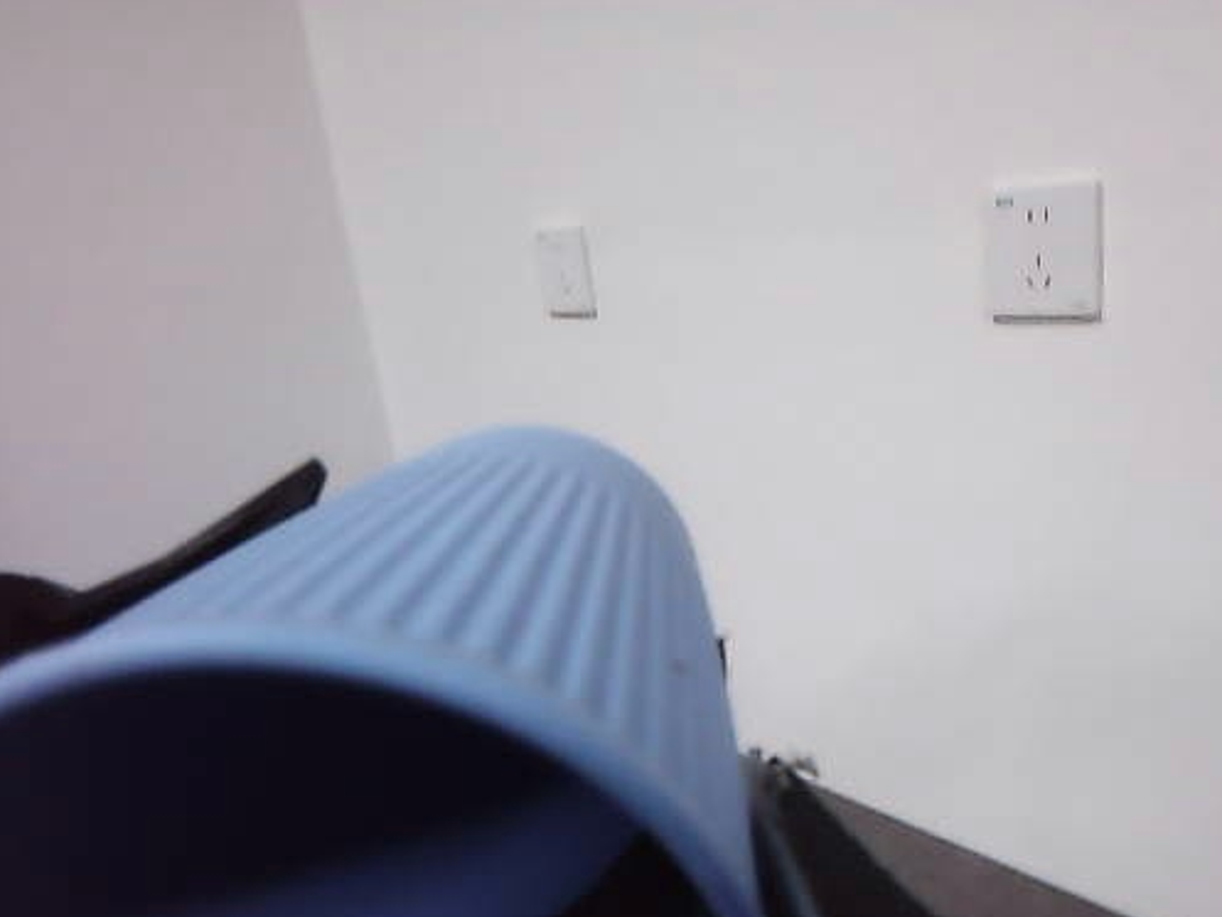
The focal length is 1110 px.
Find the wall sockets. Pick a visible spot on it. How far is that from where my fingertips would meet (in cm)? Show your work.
Where the fingertips would meet: at (756, 790), depth ≈ 13.4 cm
Wall sockets: at (1046, 244), depth ≈ 72.9 cm
Ahead = object depth - fingertip depth = 72.9 - 13.4 = 59.5 cm
Right of the fingertips ≈ 19.0 cm
Down from the fingertips ≈ -24.4 cm
Distance = √(ahead² + right² + down²) = √(59.5² + 19.0² + (-24.4)²) = 67.1 cm
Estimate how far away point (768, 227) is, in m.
0.876
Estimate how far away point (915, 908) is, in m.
0.097
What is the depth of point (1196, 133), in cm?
64.6
